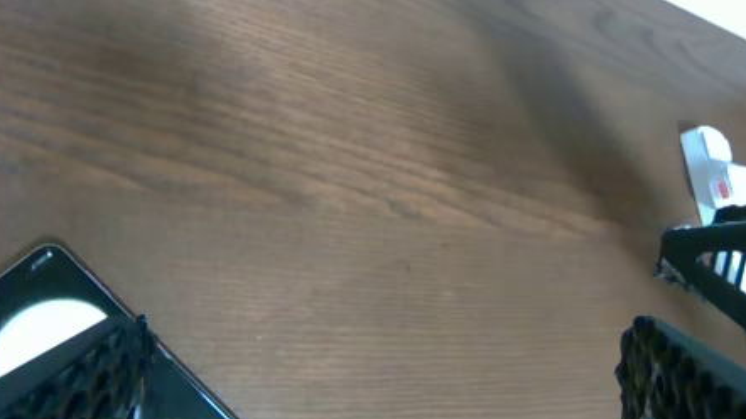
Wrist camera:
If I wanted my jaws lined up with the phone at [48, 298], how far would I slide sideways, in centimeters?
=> 16.7 cm to the left to line up with the phone at [48, 298].
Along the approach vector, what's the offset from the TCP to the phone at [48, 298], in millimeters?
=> 138 mm forward.
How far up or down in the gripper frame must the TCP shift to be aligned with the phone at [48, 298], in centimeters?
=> The up/down move of the end effector in its own frame that lines it up with the phone at [48, 298] is 11.0 cm down.
